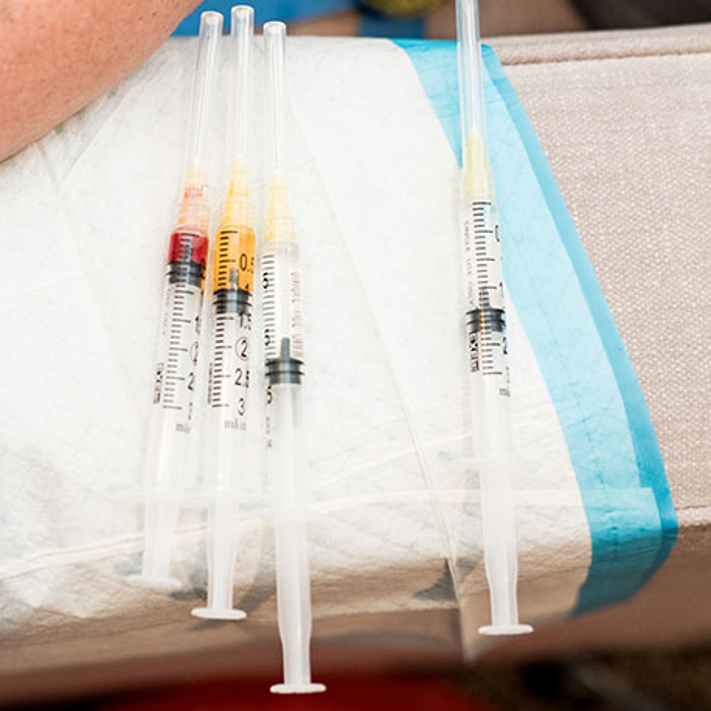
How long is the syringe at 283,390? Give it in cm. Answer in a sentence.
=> Judging from the image, the syringe at 283,390 is about 15.5 cm long.
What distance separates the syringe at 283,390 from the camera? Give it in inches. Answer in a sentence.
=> The range from the camera to the syringe at 283,390 is 11.5 in.
